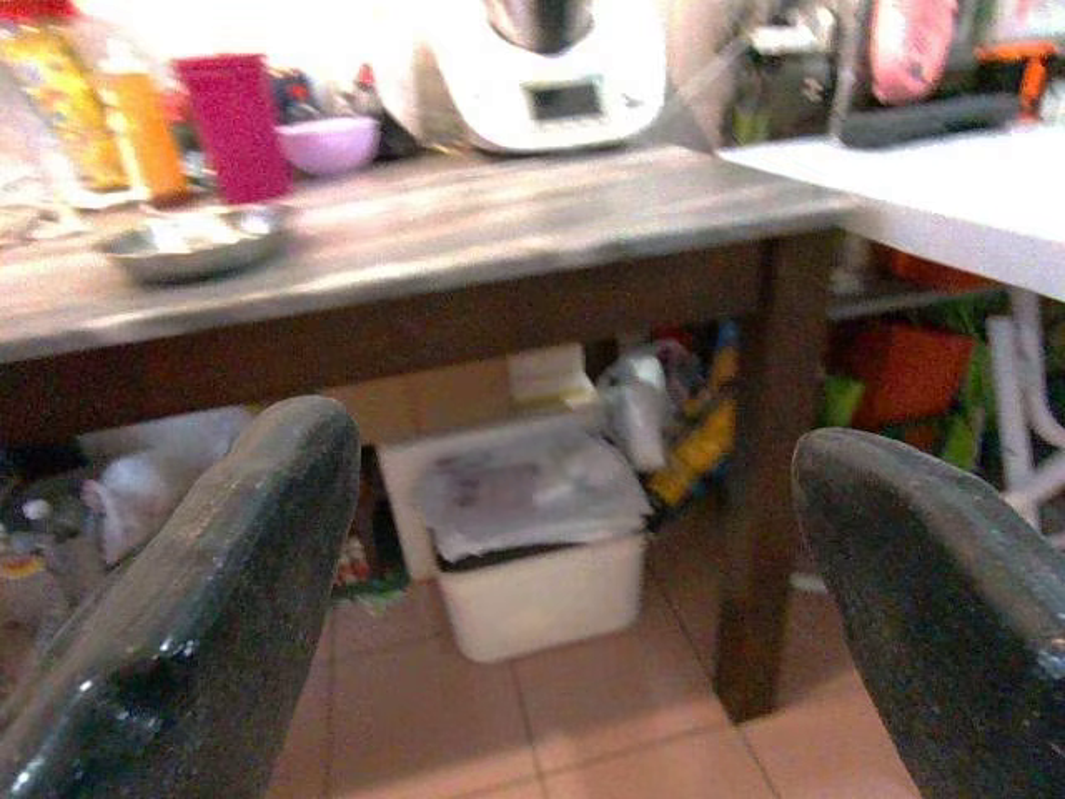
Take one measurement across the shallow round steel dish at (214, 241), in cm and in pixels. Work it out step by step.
Actual span ≈ 12.9 cm
Endpoints: (110, 258), (284, 231)
Span in the image = √((284 − 110)² + (258 − 231)²) = 176 px
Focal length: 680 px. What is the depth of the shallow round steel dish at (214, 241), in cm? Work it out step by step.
Distance = focal length × actual span ÷ span in the image = 680 × 12.9 ÷ 176 = 49.8 cm
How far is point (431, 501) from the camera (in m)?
0.985
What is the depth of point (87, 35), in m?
0.910
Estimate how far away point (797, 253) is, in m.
0.570
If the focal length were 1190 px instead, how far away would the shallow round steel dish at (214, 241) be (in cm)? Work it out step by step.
Distance = focal length × actual span ÷ span in the image = 1190 × 12.9 ÷ 176 = 87.2 cm
